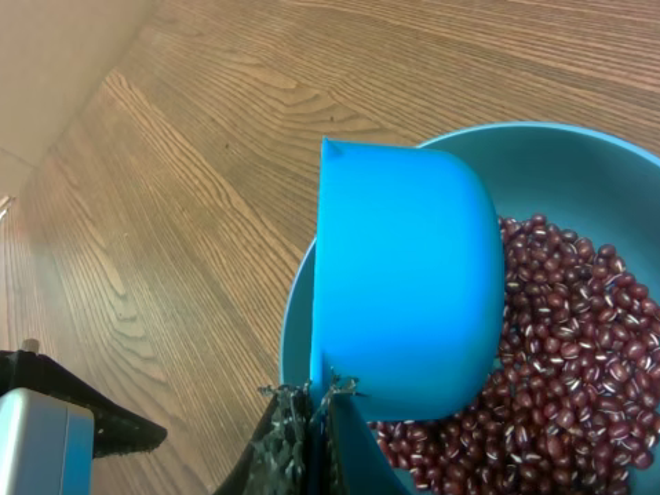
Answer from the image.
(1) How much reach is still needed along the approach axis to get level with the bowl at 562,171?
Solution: Estimated 0.108 meters.
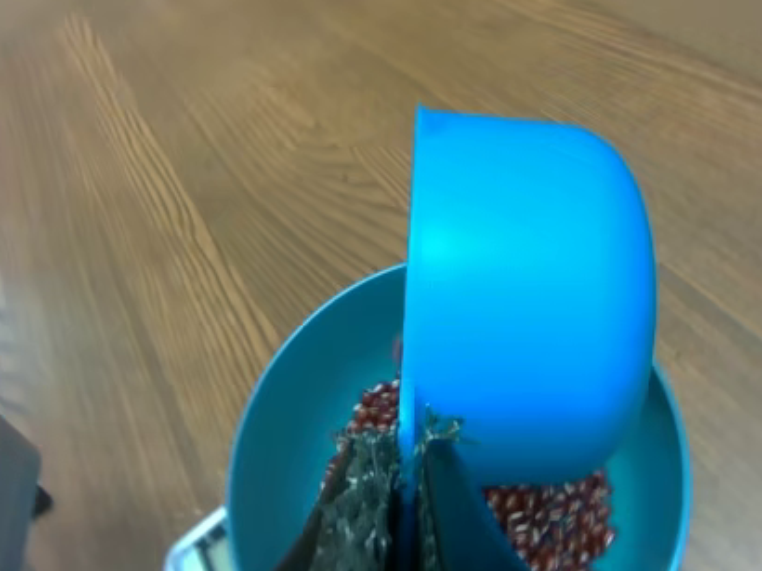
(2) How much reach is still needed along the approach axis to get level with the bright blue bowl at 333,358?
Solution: Estimated 0.158 meters.
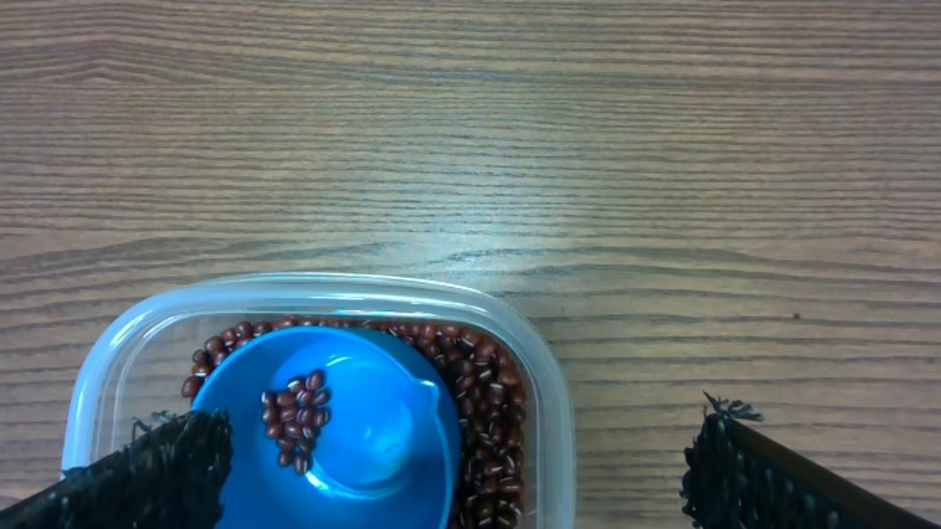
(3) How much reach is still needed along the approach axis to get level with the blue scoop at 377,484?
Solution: Estimated 0.056 meters.
